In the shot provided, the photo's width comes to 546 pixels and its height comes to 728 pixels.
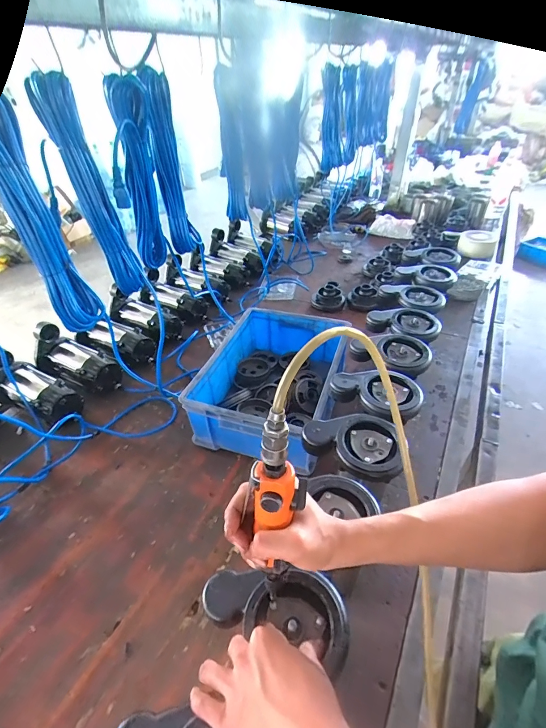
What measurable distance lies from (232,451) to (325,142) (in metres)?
1.414

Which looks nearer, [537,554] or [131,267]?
[537,554]

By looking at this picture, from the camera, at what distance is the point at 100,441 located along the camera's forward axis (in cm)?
82.6

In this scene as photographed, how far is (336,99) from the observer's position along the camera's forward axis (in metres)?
1.423

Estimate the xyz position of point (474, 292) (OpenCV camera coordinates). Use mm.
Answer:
(748, -267, 1291)

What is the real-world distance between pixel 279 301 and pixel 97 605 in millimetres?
1053

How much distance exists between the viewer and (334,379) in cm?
70.1

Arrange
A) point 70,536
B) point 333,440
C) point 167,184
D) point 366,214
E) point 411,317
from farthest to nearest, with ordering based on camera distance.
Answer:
point 366,214
point 411,317
point 167,184
point 70,536
point 333,440

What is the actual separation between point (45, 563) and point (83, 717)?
0.245 m

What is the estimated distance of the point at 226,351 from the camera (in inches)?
34.73

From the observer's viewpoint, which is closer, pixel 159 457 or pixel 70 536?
pixel 70 536

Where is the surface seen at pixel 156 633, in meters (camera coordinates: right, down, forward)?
(-0.178, 0.412, 0.532)

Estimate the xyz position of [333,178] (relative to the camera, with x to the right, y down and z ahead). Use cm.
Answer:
(37.3, -114.2, 213.8)

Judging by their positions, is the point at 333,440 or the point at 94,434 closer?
the point at 333,440

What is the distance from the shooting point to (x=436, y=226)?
176.9cm

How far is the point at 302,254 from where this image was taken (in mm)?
1564

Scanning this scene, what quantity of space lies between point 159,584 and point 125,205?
0.647m

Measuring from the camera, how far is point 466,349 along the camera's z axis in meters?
1.059

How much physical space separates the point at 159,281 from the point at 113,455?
0.727 meters

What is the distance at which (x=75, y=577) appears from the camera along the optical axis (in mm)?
589

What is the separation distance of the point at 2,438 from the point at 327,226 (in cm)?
159.2

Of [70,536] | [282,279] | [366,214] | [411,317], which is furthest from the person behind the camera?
[366,214]

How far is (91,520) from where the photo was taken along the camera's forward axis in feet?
2.252
